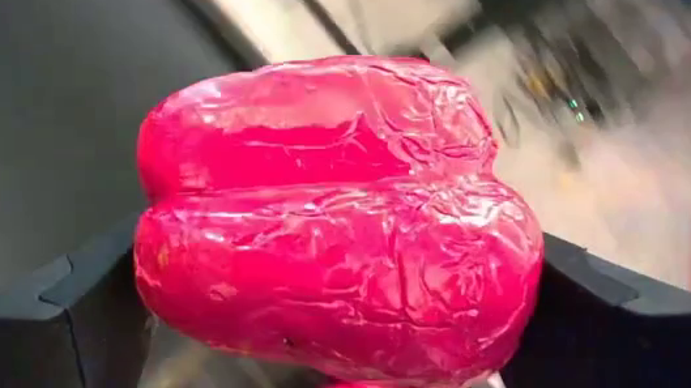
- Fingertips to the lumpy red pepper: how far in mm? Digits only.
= 43
